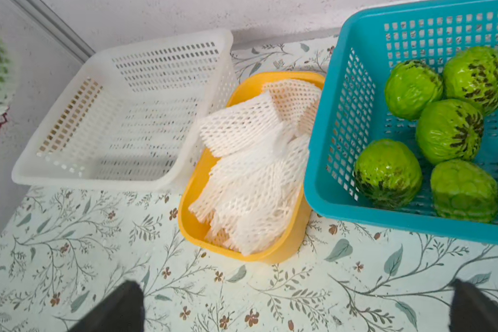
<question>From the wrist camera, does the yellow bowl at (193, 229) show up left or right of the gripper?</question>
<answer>Left</answer>
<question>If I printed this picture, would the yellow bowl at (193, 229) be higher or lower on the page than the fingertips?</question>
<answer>Higher</answer>
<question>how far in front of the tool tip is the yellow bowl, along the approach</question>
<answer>Around 23.6 cm</answer>
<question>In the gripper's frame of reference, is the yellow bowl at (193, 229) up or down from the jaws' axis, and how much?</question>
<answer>Down 20.4 cm</answer>
